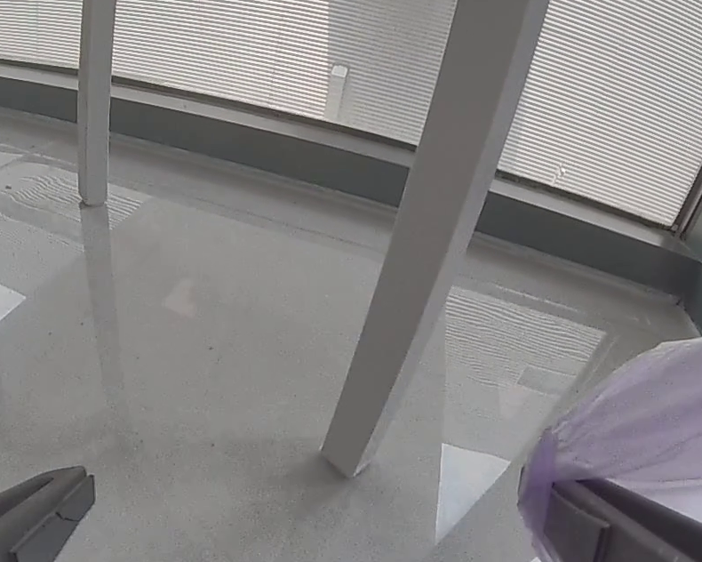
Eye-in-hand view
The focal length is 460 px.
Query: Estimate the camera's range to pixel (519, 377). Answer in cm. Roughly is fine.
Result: 37 cm
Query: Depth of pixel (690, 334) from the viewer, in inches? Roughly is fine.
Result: 20 in
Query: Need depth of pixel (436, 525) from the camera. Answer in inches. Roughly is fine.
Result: 10 in
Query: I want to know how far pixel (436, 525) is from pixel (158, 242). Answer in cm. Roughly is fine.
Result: 33 cm
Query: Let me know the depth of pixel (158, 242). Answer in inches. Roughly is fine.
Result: 16 in
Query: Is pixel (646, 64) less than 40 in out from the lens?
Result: Yes
